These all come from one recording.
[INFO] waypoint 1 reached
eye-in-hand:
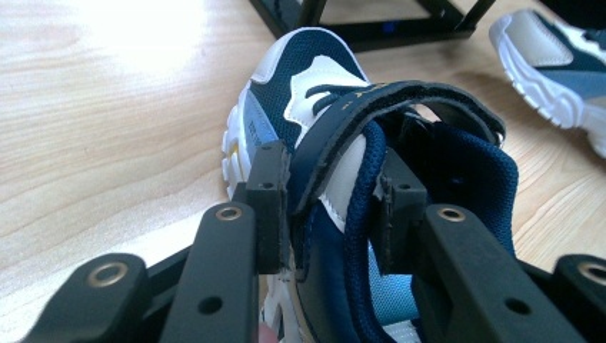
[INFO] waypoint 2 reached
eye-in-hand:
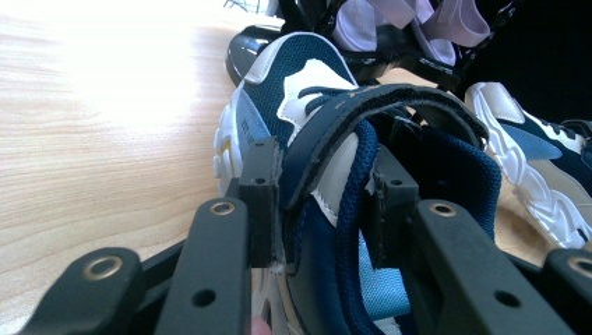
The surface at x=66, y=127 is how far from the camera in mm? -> 220 millimetres
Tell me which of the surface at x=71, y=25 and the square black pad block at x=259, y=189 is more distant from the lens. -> The surface at x=71, y=25
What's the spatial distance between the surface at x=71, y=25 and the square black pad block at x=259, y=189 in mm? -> 341 millimetres
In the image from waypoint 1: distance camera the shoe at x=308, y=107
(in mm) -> 126 millimetres
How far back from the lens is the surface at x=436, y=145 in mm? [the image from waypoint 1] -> 104 millimetres
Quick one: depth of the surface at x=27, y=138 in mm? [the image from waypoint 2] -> 202 millimetres
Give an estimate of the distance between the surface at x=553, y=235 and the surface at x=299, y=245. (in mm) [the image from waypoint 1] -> 247 millimetres
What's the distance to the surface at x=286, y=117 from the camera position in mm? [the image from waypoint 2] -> 132 millimetres
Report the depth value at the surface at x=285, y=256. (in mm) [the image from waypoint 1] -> 86 millimetres
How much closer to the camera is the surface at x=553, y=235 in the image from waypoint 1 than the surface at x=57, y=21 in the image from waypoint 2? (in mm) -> 61 millimetres
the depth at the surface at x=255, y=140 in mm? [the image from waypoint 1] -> 136 millimetres
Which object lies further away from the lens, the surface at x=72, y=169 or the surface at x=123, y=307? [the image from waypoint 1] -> The surface at x=72, y=169
